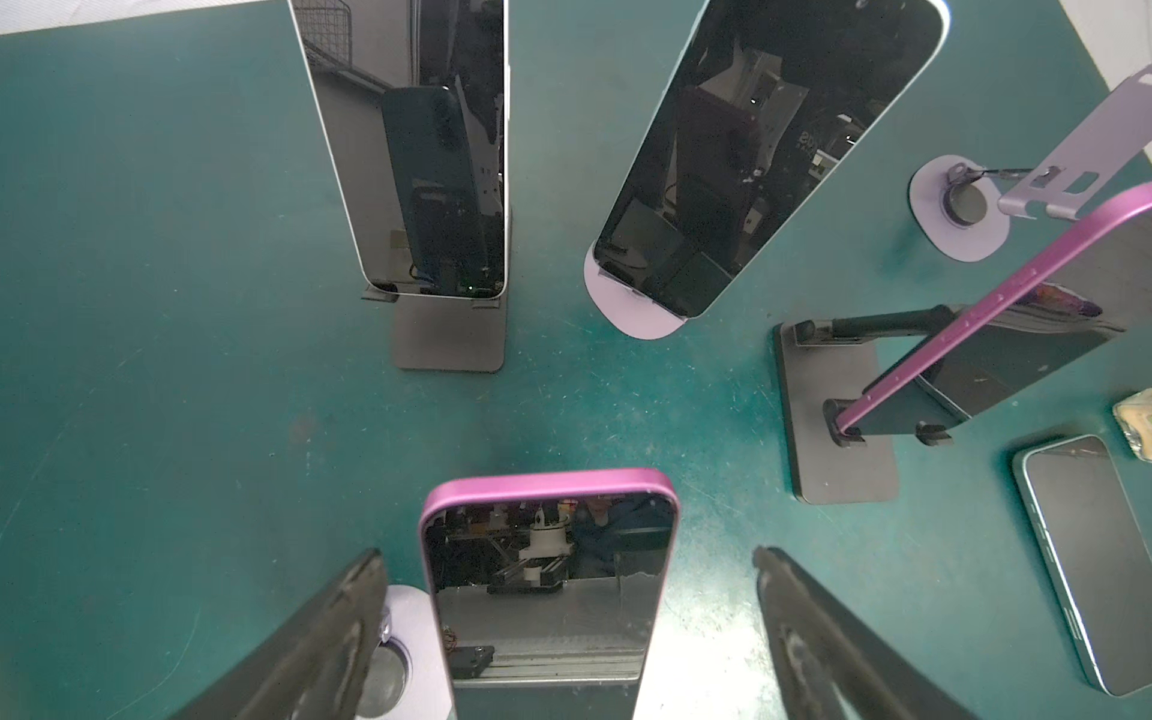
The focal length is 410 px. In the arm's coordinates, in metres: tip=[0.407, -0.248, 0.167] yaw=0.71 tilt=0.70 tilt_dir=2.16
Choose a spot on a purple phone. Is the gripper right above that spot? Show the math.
Purple phone: at (546, 551)
Going straight down, the gripper lands at: (558, 557)
Offset right in the image ≈ -0.003 m
Offset up in the image ≈ 0.001 m
Image right, in the arm's axes = (cos(yaw), sin(yaw)) = (cos(0.71), sin(0.71)) = (0.758, 0.652)
Image up, in the arm's axes = (-sin(yaw), cos(yaw)) = (-0.652, 0.758)
Move = offset right · image right + offset up · image up = -0.003 · (0.758, 0.652) + 0.001 · (-0.652, 0.758) = (-0.003, -0.001) m
Target = tip + move = (0.407, -0.248) + (-0.003, -0.001) = (0.404, -0.249) m
Length of the move = √((-0.003)² + (-0.001)²) = 0.003 m
Lined up (within 0.02 m)? 0.003 < 0.02, so yes
